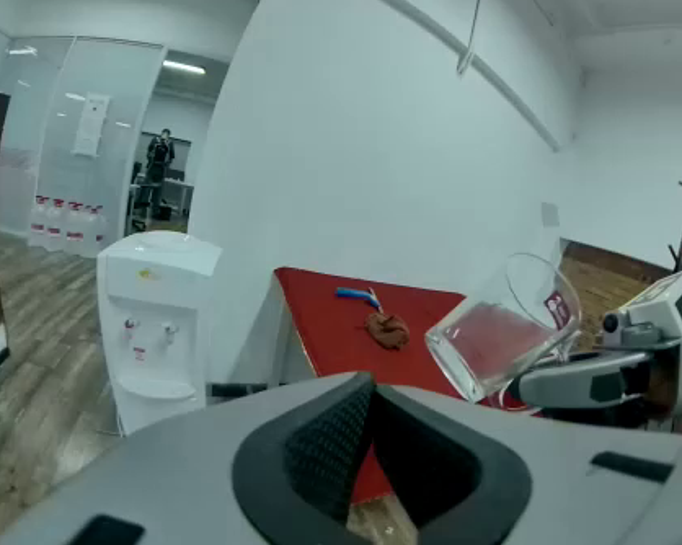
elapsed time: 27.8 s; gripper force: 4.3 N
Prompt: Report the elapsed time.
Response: The elapsed time is 27.8 s.

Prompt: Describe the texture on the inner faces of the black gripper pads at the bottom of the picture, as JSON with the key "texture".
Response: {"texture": "fine raised grid of small bumps"}

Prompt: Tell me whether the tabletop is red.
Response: Yes, it's red.

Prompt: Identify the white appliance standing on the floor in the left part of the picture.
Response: It is a water dispenser.

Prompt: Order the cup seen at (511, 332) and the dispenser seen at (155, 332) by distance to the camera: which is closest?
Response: The cup is closer.

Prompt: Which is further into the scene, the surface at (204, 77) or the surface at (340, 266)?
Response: Looks like the surface at (204, 77).

